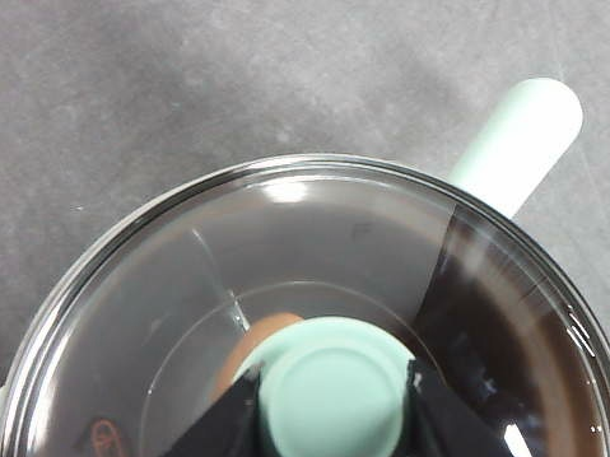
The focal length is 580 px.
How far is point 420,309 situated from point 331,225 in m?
0.040

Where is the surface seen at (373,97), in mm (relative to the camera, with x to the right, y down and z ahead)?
(41, -79, 347)

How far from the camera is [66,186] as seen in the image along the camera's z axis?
325mm

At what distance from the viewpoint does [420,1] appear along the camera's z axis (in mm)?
368

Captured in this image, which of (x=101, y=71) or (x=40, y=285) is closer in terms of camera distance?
(x=40, y=285)

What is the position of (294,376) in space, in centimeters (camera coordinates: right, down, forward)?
(-0.2, 2.9, 11.2)

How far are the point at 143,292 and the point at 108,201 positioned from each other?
0.538ft

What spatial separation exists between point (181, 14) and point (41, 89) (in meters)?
0.092

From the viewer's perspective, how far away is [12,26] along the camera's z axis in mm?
355

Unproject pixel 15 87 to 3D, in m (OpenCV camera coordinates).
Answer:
(-0.164, -0.080, 0.343)

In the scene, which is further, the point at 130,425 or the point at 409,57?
the point at 409,57

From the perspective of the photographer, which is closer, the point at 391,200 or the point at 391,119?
the point at 391,200

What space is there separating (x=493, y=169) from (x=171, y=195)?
11.0cm

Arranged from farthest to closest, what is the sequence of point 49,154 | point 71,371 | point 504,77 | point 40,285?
point 504,77 > point 49,154 > point 40,285 > point 71,371

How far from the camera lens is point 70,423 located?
0.160 metres

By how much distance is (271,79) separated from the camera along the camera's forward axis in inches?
13.72

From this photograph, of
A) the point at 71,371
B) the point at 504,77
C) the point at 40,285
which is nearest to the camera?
the point at 71,371

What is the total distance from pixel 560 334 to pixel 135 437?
0.127 m

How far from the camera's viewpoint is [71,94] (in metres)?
0.342

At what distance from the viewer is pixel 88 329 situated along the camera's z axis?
0.167 m

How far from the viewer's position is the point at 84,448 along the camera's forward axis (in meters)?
0.160

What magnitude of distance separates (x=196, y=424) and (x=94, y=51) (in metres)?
0.307

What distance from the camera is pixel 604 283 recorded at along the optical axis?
0.314 metres
